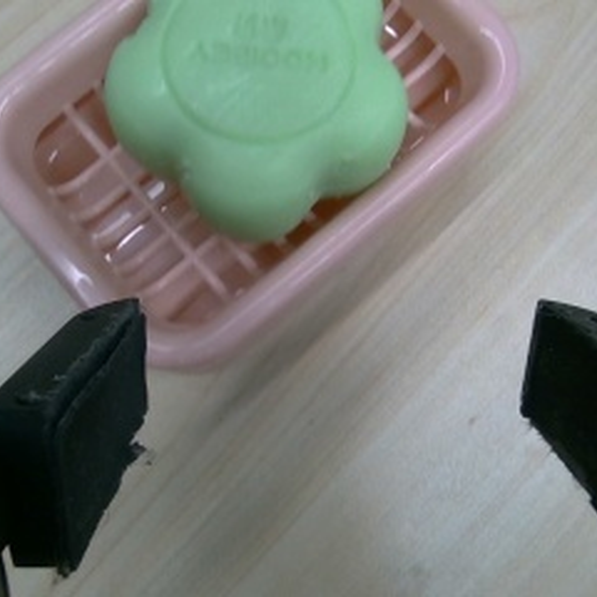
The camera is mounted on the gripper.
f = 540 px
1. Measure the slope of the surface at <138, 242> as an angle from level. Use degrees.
3
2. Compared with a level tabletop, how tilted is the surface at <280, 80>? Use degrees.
3
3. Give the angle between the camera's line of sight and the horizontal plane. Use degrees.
83
